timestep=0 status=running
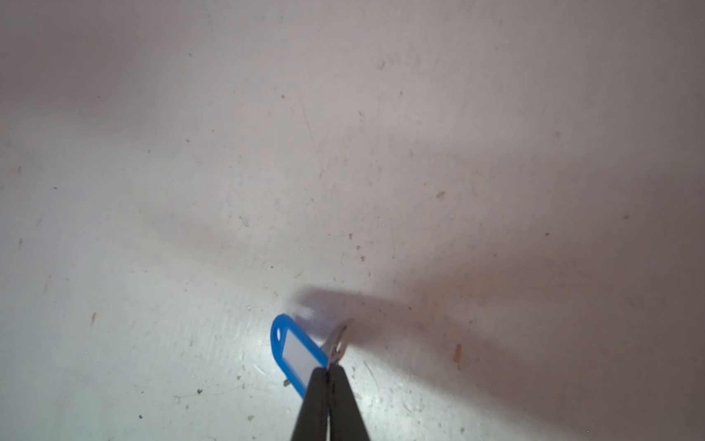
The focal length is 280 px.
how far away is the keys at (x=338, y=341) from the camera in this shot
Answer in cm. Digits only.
13.1
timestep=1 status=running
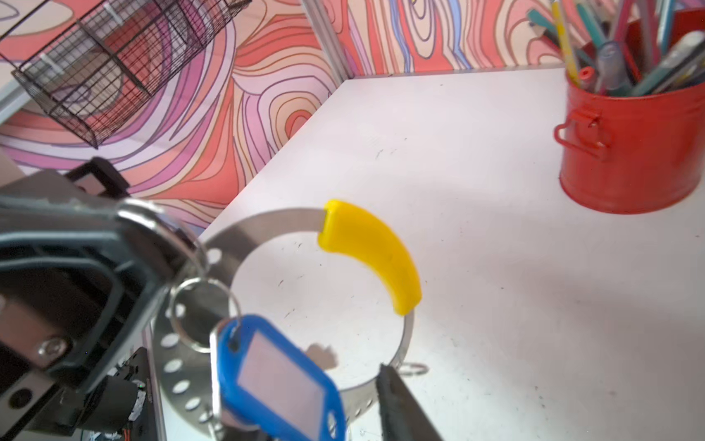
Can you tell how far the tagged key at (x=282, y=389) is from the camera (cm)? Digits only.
6.7
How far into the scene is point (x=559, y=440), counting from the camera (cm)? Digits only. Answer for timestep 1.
20.6
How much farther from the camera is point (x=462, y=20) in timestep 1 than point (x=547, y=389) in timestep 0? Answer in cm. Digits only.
39.4
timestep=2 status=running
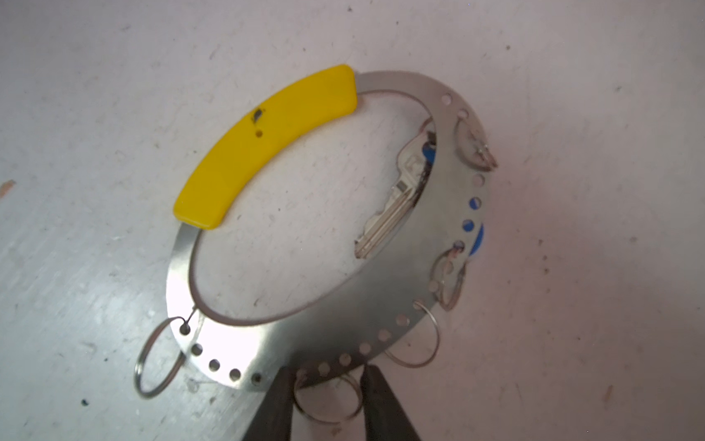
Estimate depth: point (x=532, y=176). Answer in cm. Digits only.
12.7
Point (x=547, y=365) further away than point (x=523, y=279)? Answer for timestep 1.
No.
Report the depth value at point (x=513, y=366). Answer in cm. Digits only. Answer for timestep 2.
11.9
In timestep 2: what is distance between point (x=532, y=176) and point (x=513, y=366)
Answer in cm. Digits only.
7.4
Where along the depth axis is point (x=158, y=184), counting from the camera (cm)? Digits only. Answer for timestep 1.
58.8
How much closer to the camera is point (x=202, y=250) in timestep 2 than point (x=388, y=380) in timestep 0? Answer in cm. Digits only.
2.7
